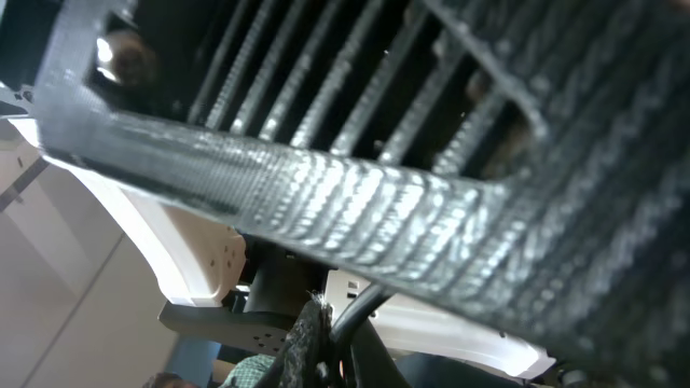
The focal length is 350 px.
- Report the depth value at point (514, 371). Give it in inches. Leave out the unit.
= 12.8
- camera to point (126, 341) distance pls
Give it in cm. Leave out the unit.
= 202.9
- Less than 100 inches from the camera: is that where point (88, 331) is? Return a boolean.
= true
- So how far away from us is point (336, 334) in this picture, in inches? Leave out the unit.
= 3.0
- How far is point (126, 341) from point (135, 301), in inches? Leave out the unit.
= 9.2
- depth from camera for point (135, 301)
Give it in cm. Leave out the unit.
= 204.7
